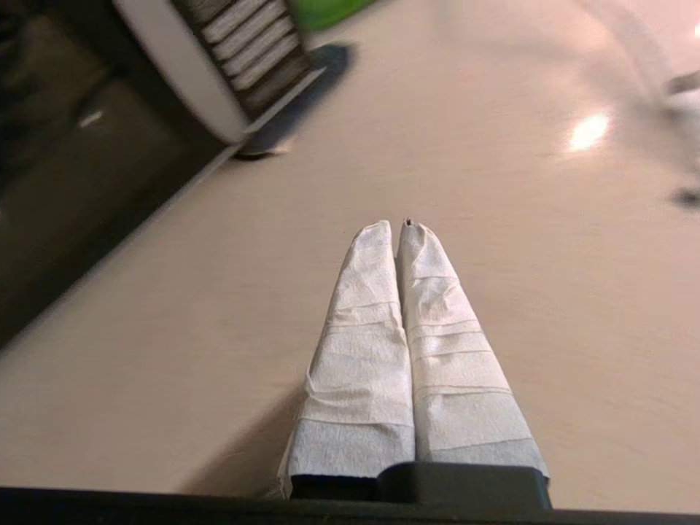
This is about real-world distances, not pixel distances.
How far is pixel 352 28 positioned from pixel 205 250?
31.2cm

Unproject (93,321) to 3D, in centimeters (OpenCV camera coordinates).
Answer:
(-27.1, 6.3, 49.3)

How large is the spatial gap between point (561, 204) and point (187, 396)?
1.319ft

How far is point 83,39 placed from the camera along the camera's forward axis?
30.7 cm

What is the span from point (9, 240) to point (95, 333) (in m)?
0.15

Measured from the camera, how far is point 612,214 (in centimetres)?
43.8

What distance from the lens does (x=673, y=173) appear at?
438 mm

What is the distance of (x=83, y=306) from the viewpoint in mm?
500

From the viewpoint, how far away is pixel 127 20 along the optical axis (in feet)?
1.01

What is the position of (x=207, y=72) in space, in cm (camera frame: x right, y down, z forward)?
(-11.3, -15.0, 37.1)

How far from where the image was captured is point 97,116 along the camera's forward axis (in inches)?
13.84

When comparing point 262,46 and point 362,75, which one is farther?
point 362,75

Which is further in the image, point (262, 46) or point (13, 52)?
point (262, 46)

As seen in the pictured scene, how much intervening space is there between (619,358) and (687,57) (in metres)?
0.31

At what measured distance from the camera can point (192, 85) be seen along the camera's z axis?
368 millimetres

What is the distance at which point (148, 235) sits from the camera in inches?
20.29

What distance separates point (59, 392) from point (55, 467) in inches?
2.80

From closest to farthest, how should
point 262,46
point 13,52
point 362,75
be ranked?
point 13,52 < point 262,46 < point 362,75

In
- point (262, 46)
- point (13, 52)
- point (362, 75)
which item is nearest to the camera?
point (13, 52)

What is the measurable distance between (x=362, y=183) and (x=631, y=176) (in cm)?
25.8

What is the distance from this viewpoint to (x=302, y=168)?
50.6 cm

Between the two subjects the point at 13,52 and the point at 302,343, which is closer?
the point at 13,52

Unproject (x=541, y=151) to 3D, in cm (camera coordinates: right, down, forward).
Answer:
(19.0, -11.0, 46.8)
